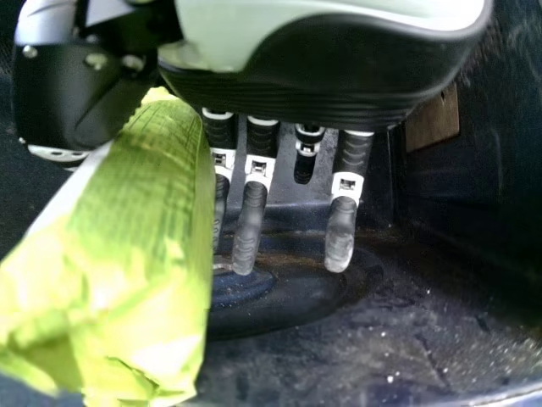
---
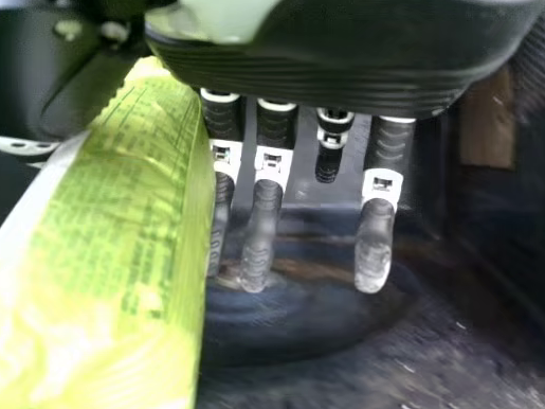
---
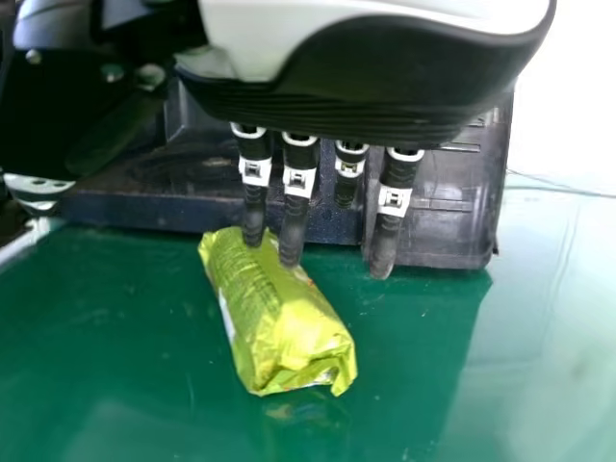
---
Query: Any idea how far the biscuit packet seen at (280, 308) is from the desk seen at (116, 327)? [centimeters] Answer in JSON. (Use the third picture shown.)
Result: {"answer_cm": 12.1}
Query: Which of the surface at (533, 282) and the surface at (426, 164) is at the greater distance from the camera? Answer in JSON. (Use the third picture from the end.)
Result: {"answer": "surface at (426, 164)"}
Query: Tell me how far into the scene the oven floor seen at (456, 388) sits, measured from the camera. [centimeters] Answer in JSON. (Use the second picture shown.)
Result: {"answer_cm": 11.6}
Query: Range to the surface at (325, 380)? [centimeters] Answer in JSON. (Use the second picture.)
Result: {"answer_cm": 13.2}
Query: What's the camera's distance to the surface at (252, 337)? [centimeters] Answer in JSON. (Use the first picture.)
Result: {"answer_cm": 10.1}
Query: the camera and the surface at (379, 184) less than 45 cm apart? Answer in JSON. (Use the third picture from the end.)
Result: {"answer": true}
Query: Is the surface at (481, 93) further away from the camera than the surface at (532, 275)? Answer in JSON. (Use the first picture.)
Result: {"answer": true}
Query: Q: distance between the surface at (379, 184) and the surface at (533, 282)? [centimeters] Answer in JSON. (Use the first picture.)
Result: {"answer_cm": 23.3}
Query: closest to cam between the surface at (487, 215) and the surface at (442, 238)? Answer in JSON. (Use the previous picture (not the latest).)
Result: {"answer": "surface at (487, 215)"}
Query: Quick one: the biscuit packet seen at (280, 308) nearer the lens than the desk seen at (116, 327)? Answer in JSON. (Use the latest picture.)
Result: {"answer": true}
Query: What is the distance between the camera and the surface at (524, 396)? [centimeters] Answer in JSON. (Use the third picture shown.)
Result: {"answer_cm": 14.8}
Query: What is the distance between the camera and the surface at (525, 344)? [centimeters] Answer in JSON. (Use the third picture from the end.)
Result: {"answer_cm": 6.5}
